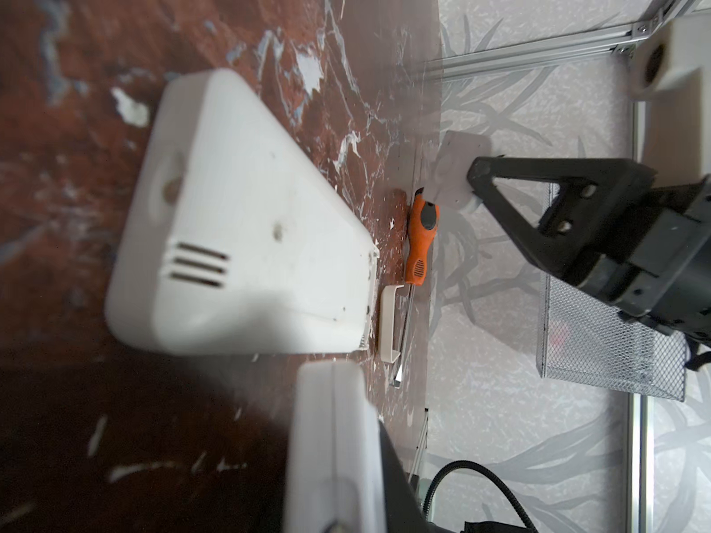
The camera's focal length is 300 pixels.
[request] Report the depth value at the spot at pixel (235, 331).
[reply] The camera is 5.9 centimeters from the spot at pixel (235, 331).
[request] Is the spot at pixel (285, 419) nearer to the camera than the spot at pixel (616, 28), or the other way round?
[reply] That would be the spot at pixel (285, 419).
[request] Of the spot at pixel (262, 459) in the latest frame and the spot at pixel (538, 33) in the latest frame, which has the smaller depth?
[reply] The spot at pixel (262, 459) in the latest frame is closer to the camera.
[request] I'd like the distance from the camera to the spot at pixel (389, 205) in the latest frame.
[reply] Depth: 24.7 centimeters.
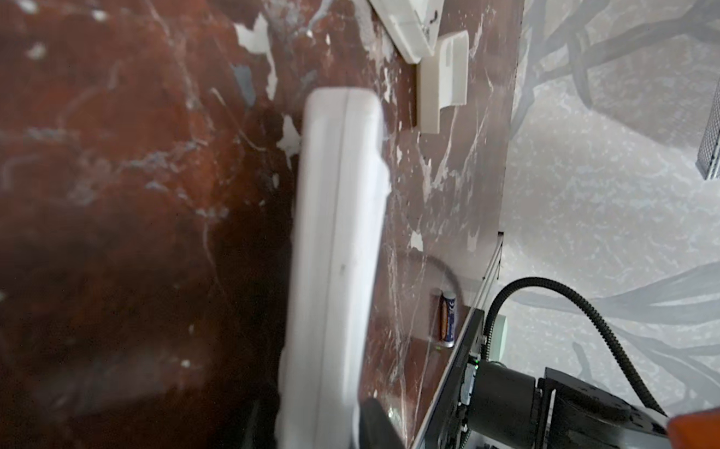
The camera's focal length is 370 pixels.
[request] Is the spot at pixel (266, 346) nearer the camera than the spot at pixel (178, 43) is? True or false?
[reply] false
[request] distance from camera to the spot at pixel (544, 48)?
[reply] The camera is 55.0 centimeters from the spot at pixel (544, 48).
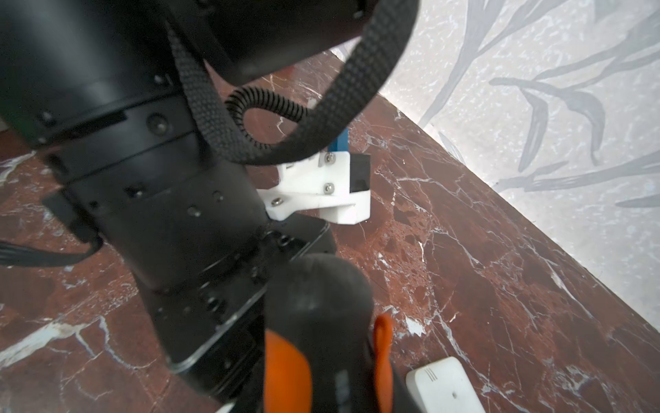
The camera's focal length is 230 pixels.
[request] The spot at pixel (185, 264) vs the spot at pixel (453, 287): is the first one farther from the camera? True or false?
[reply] false
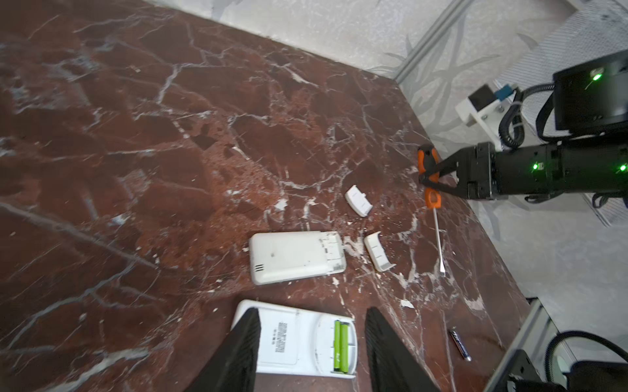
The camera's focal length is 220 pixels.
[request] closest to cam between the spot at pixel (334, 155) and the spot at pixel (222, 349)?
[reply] Going with the spot at pixel (222, 349).
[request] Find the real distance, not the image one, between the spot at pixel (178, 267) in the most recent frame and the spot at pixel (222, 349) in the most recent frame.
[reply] ~18.5 centimeters
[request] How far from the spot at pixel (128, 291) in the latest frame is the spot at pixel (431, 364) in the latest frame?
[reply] Roughly 38.5 centimeters in a straight line.
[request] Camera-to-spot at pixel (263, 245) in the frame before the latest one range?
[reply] Depth: 9.7 centimeters.
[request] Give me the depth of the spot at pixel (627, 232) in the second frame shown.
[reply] Maybe 58.0 centimeters.
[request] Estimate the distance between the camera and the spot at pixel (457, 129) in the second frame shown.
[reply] The spot at pixel (457, 129) in the second frame shown sits about 26.2 centimeters away.
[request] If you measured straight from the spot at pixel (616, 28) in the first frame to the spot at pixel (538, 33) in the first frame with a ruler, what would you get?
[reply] Around 13.0 centimeters.
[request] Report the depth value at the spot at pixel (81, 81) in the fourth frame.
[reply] 25.3 centimeters, roughly.
